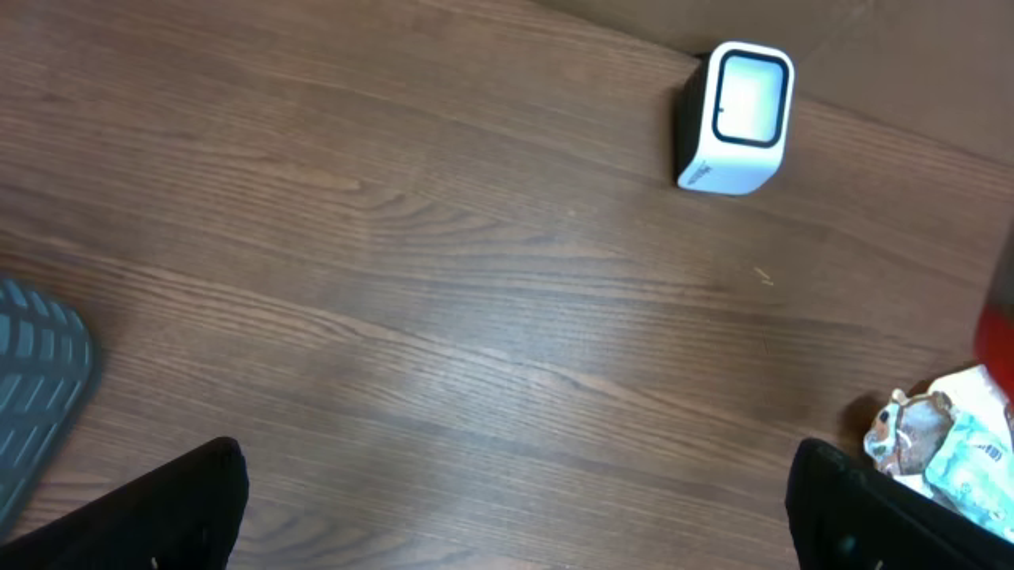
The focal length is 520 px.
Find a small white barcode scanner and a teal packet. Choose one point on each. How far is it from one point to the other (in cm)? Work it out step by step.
Small white barcode scanner: at (734, 102), depth: about 47.5 cm
Teal packet: at (970, 469), depth: about 47.5 cm
Offset in the image plane: about 40.7 cm
Depth offset = 47.5 - 47.5 = 0.0 cm
Distance = sqrt(offset in the image plane^2 + depth offset^2) = sqrt(40.7^2 + 0.0^2) = 40.7 cm
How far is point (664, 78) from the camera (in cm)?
55.8
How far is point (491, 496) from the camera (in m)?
0.43
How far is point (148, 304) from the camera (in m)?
0.41
